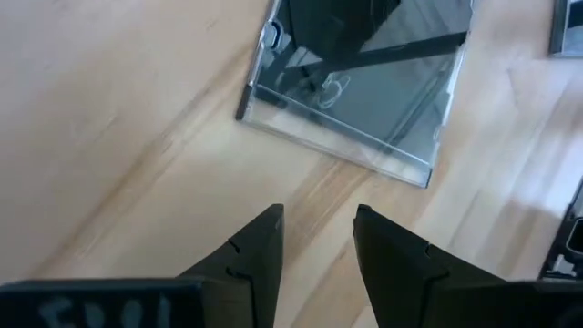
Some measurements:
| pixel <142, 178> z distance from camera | 10.0 centimeters. |
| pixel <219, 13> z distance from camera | 10.4 centimeters. |
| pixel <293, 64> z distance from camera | 12.3 centimeters. |
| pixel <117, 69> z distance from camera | 9.1 centimeters. |
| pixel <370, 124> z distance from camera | 15.1 centimeters. |
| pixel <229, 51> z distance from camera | 10.8 centimeters. |
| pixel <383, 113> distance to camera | 15.5 centimeters. |
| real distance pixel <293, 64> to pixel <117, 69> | 6.4 centimeters. |
